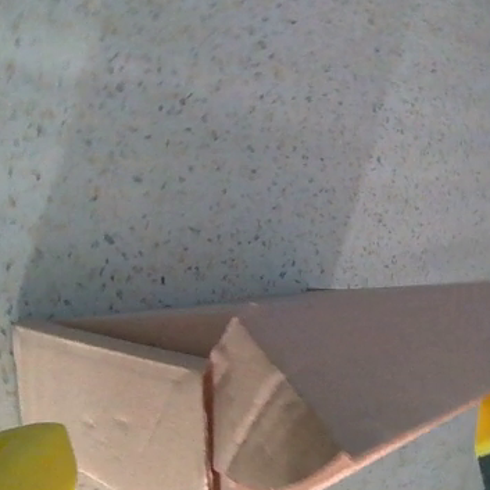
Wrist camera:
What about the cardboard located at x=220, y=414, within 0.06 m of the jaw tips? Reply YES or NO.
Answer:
YES.
